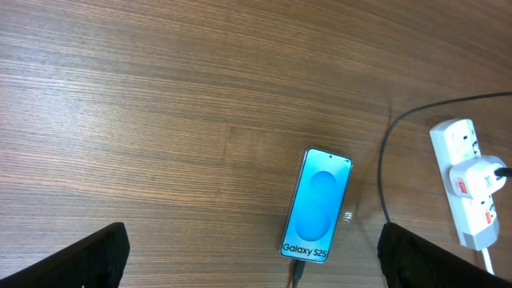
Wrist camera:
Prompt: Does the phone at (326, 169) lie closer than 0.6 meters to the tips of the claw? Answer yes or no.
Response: yes

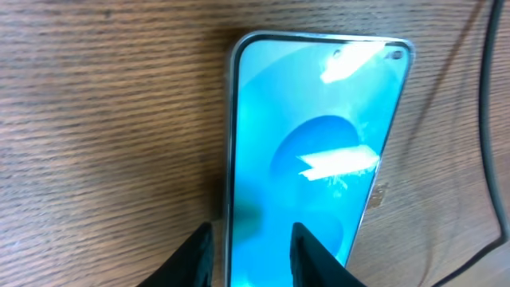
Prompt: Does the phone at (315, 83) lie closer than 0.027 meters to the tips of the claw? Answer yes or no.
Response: no

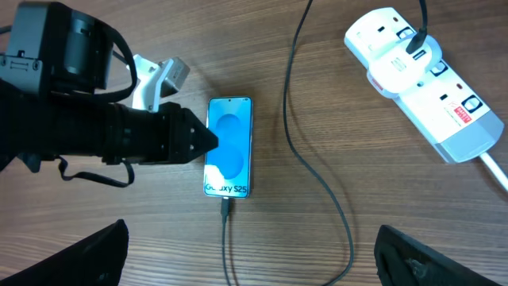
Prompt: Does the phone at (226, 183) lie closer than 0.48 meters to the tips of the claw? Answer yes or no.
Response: yes

